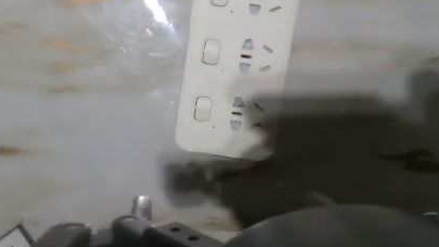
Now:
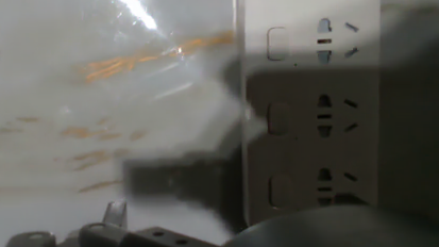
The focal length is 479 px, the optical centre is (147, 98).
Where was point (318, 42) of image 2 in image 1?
out of view
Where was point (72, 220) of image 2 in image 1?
[40, 114]
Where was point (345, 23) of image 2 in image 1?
out of view
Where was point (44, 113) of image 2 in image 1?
[32, 23]
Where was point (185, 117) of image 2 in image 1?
[144, 46]
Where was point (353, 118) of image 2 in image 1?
[269, 62]
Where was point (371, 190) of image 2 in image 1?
[273, 120]
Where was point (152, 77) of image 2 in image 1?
[123, 9]
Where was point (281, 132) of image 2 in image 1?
[212, 63]
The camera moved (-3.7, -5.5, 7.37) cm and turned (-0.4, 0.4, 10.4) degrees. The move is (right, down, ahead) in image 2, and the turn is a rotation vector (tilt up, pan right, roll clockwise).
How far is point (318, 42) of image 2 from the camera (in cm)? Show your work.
Match in image 1: out of view, so can't triangulate
Depth by eye ≈ 26.7 cm
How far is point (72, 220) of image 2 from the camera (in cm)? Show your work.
Match in image 1: (40, 114)
Lens distortion: small
Corrected for the turn = (40, 114) rotated by (0.4, -0.4, -10.4) degrees = (41, 130)
Parallax in y = 130 - 220 = -90 px
Pixels from centre = 130 - 98 = 32 px
Depth = (focal length · move down - pixels from centre · move ahead) / parallax = (479 · (-5.5) - 32 · 7.37) / (-90) = (-2634.5 - 235.84) / (-90) = -2870.34 / (-90) = 31.9 cm
